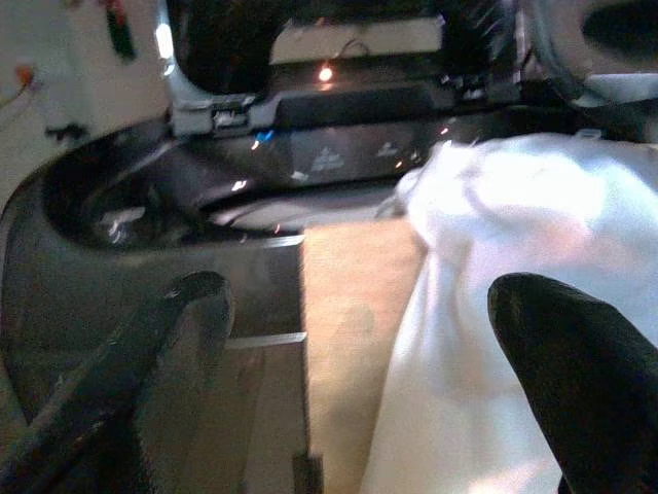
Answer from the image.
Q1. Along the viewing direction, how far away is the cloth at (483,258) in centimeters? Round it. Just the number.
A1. 18

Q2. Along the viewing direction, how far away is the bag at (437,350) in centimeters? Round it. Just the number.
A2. 19

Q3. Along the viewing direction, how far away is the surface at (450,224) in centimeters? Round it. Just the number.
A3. 19

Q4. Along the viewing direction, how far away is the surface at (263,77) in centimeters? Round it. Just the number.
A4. 52

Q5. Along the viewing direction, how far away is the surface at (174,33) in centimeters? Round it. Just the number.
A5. 48

